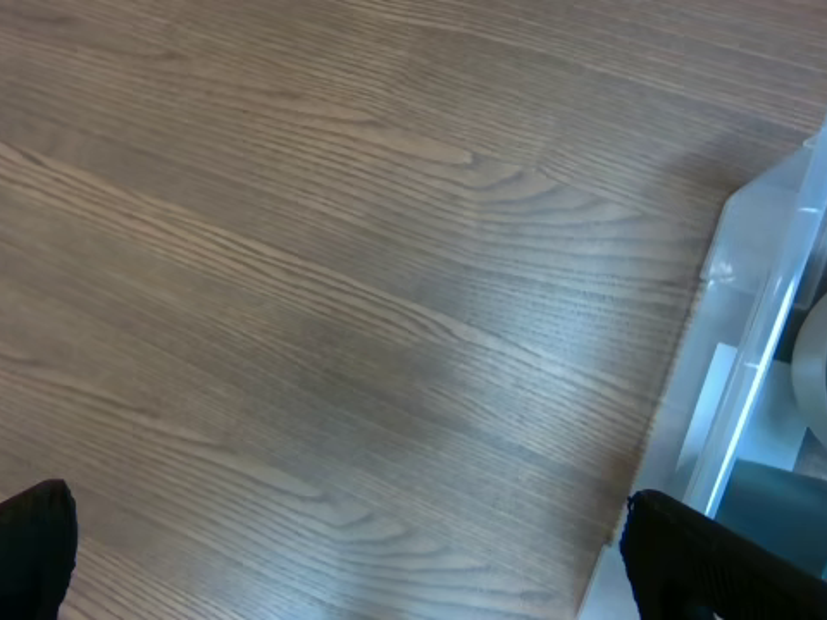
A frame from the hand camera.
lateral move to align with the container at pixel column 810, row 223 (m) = right 0.22
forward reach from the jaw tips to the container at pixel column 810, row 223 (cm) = 19
